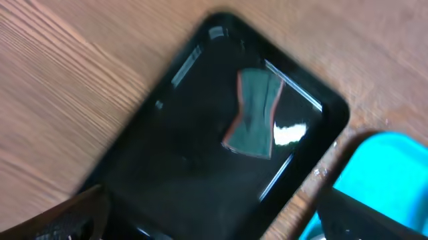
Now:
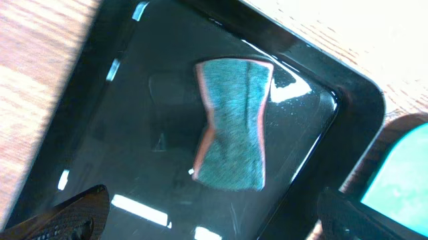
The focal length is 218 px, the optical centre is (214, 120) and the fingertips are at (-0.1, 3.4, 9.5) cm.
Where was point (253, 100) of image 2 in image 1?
[269, 98]
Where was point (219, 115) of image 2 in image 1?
[248, 104]
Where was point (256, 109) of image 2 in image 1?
[270, 104]
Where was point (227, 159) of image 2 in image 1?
[249, 131]
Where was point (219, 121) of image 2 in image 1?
[247, 108]
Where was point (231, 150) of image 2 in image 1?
[252, 126]
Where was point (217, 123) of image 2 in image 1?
[245, 109]
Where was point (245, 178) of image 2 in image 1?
[259, 147]
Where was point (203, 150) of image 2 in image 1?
[234, 126]
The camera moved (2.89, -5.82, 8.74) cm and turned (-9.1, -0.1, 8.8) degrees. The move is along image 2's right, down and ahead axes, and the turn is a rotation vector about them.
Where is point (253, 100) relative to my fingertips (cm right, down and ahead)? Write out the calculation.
In image 1: (269, 98)
Lens distortion: small
Without the rotation = (269, 98) rotated by (9.1, 0.1, -8.8) degrees = (264, 54)
Parallax in y = 54 - 100 = -46 px
Pixels from centre = 54 - 120 = -66 px
Depth = (focal length × move down - pixels from centre × move ahead) / parallax = (218 × (-5.82) - (-66) × 8.74) / (-46) = (-1268.76 - (-576.84)) / (-46) = -691.92 / (-46) = 15.0 cm
Right of the camera = (x - centre x) × depth / focal length = (253 - 214) × 15.0 / 218 = 2.7 cm
Down from the camera = (y - centre y) × depth / focal length = (100 - 120) × 15.0 / 218 = -1.4 cm
Offset = (right, down, depth) - fingertips = (2.7, -1.4, 15.0) - (-0.1, 3.4, 9.5) = (2.8, -4.8, 5.5) cm
Between the fingers? no
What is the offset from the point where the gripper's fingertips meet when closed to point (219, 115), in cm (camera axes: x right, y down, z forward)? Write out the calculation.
In image 1: (248, 104)
Lens distortion: small
Without the rotation = (248, 104) rotated by (9.1, 0.1, -8.8) degrees = (244, 63)
Parallax in y = 63 - 115 = -52 px
Pixels from centre = 63 - 120 = -57 px
Depth = (focal length × move down - pixels from centre × move ahead) / parallax = (218 × (-5.82) - (-57) × 8.74) / (-52) = (-1268.76 - (-498.18)) / (-52) = -770.58 / (-52) = 14.8 cm
Right of the camera = (x - centre x) × depth / focal length = (219 - 214) × 14.8 / 218 = 0.3 cm
Down from the camera = (y - centre y) × depth / focal length = (115 - 120) × 14.8 / 218 = -0.3 cm
Offset = (right, down, depth) - fingertips = (0.3, -0.3, 14.8) - (-0.1, 3.4, 9.5) = (0.4, -3.7, 5.3) cm
Between the fingers? no
